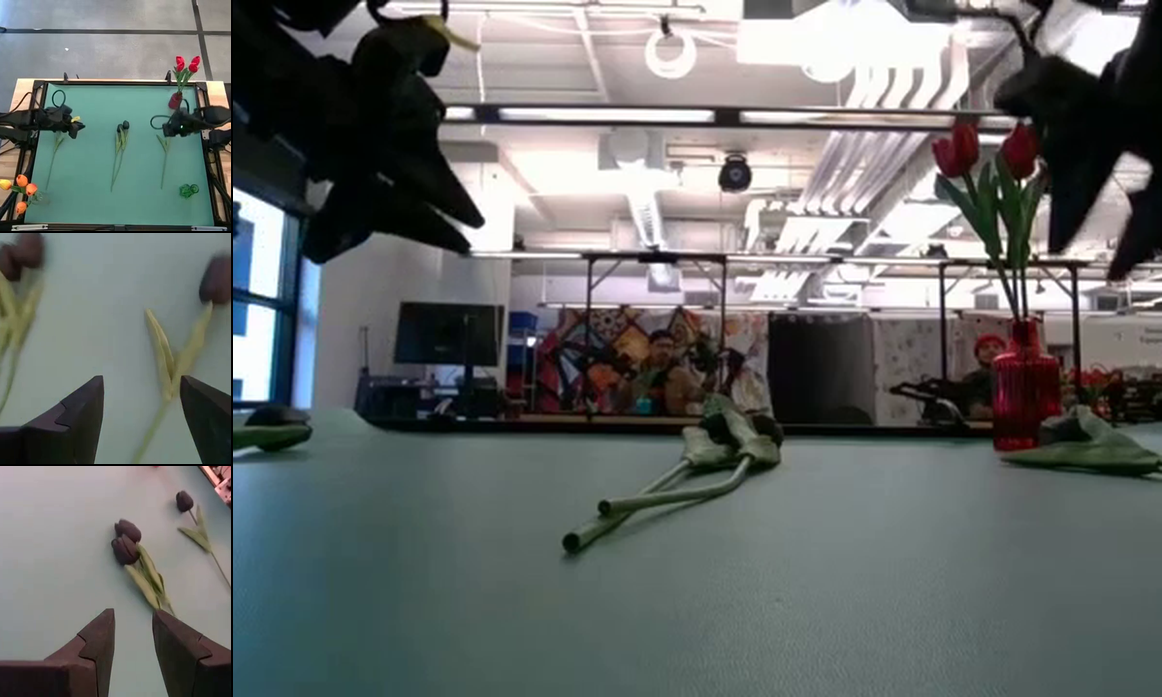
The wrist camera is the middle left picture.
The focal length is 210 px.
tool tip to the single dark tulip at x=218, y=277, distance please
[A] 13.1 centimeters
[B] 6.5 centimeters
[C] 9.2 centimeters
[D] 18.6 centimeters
A
